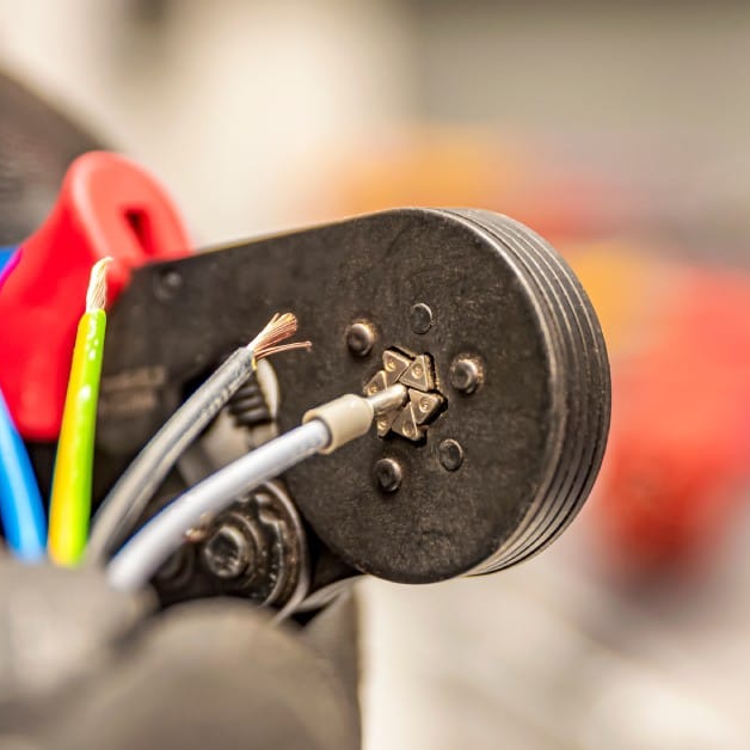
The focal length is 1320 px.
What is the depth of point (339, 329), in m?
0.179
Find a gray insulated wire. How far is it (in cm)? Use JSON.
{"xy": [210, 504], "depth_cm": 15.0}
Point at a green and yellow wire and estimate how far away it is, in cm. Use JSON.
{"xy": [79, 430], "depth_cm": 16.4}
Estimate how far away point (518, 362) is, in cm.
16.4
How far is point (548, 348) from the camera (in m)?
0.162
